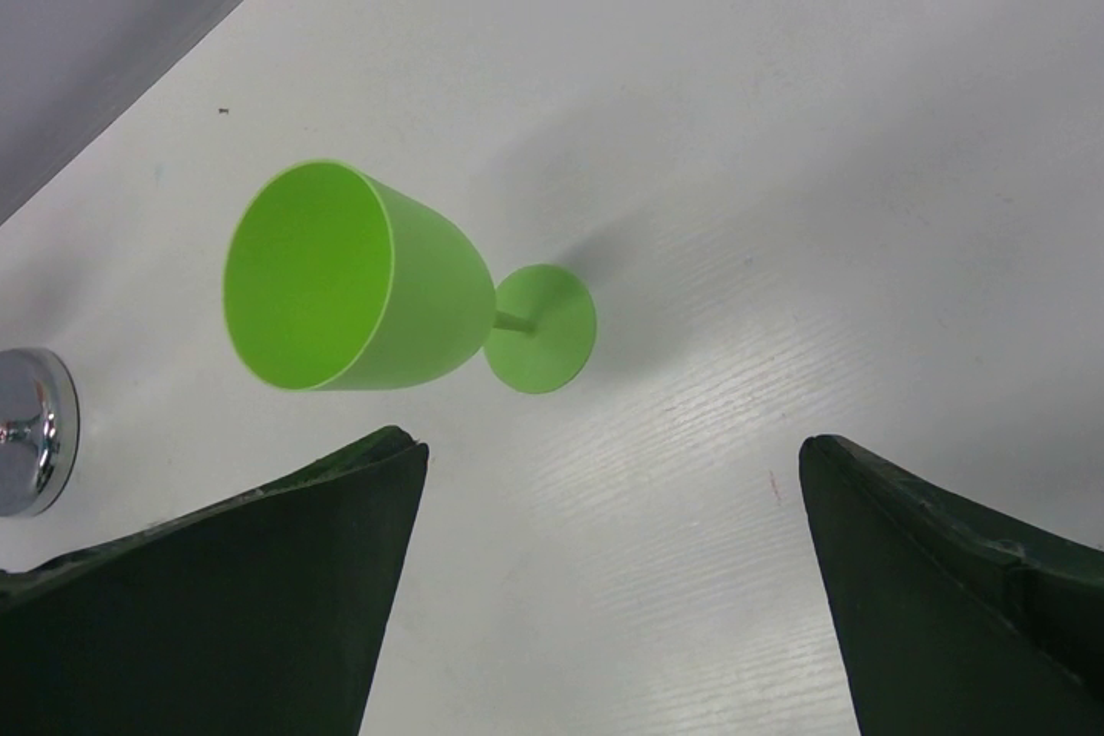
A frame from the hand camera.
For a two-finger grasp, how wide is the green cup? No need to be exact. Answer: approx. 70 millimeters
Find the depth of the green cup. No need to be exact. Answer: approx. 272 millimeters
